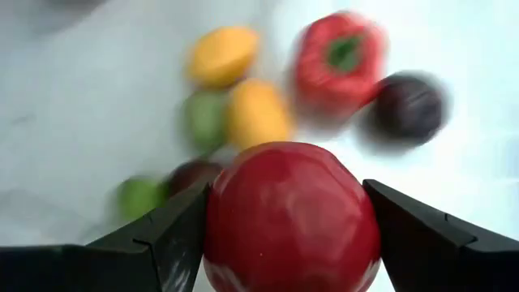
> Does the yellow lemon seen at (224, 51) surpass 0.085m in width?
nope
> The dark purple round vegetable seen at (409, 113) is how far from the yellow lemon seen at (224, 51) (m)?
0.160m
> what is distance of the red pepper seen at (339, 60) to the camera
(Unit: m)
0.193m
